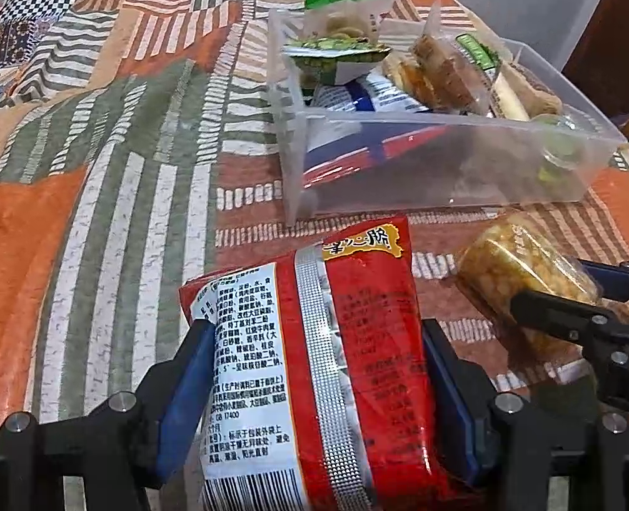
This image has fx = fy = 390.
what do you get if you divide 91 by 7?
91 divided by 7 is 13.
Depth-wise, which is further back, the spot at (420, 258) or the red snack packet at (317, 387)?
the spot at (420, 258)
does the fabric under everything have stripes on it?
Yes, it has stripes.
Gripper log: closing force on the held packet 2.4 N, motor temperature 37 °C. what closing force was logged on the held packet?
2.4 N
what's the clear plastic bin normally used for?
It's used for storing and carrying small items together.
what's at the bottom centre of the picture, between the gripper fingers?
A red packet with a white text panel
